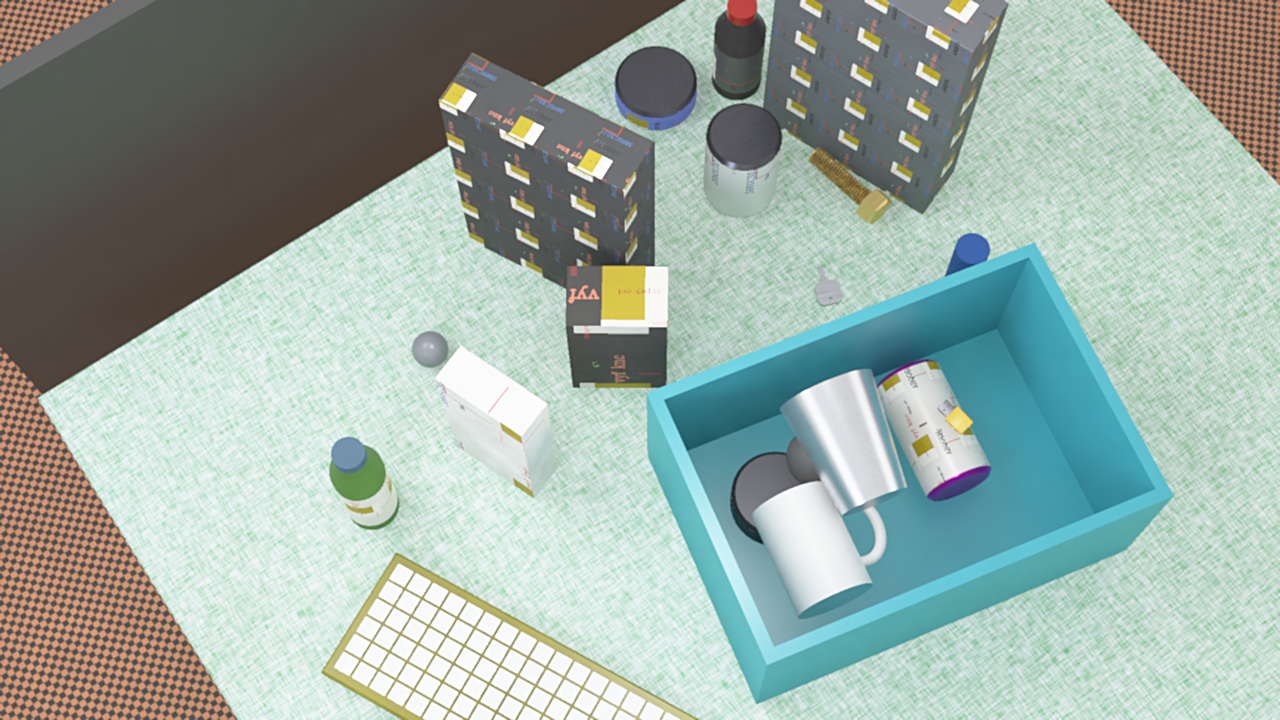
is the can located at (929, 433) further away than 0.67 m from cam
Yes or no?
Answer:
Yes.
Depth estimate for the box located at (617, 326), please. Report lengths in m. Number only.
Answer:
1.62
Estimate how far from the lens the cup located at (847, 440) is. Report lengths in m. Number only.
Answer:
1.57
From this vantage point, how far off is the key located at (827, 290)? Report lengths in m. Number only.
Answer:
1.80
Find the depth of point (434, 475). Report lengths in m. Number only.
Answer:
1.73
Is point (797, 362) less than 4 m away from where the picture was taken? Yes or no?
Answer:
Yes.
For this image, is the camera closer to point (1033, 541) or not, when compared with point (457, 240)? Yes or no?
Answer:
Yes.
